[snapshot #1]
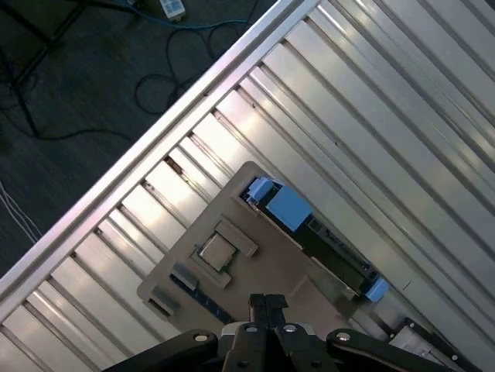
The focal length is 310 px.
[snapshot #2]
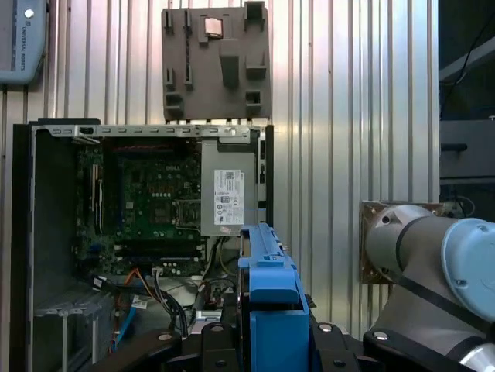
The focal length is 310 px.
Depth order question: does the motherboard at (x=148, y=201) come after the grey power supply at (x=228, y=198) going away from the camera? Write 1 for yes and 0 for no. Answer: 1
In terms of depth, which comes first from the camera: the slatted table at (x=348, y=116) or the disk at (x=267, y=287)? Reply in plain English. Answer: Of the disk at (x=267, y=287) and the slatted table at (x=348, y=116), the one nearer the lens is the disk.
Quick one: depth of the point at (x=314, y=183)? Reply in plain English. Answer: From where the picture was taken, the point at (x=314, y=183) is about 23.6 in away.
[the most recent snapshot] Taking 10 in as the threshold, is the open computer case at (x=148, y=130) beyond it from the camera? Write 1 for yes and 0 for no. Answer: 1
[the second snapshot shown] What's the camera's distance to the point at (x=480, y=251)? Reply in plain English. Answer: The distance from the camera to the point at (x=480, y=251) comes out to 14.7 in.
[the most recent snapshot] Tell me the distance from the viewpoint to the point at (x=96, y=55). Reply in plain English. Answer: The point at (x=96, y=55) is at a depth of 23.5 in.
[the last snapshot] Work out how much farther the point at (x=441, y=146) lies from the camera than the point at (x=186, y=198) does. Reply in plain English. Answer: The point at (x=441, y=146) is more remote from the camera than the point at (x=186, y=198) by 17.5 in.
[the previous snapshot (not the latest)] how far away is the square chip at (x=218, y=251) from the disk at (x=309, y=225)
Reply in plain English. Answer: The estimated distance from the square chip at (x=218, y=251) to the disk at (x=309, y=225) is 6.4 in.
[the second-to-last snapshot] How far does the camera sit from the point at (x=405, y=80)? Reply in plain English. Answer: The distance between the lens and the point at (x=405, y=80) is 14.8 in.
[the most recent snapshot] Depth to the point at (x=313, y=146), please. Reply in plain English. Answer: From where the picture was taken, the point at (x=313, y=146) is about 23.6 in away.
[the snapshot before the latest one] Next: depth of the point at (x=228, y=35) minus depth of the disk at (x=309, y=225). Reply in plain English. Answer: Behind the disk at (x=309, y=225), at a greater camera distance, sits the point at (x=228, y=35), by 38.8 in.
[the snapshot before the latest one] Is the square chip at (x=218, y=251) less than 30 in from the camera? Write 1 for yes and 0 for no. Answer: 1
